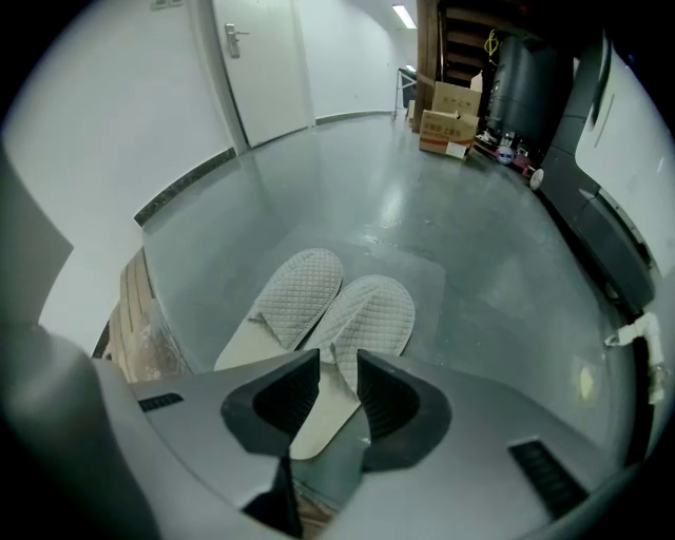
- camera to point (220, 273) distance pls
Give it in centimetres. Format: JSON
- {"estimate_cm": 28.9}
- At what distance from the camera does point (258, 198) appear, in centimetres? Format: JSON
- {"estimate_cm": 46.0}
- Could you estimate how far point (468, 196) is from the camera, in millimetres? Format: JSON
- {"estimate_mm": 392}
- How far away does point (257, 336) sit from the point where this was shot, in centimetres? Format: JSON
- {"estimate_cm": 20.3}
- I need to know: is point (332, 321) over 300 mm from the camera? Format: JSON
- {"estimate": false}
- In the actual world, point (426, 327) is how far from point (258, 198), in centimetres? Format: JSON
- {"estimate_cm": 55.9}
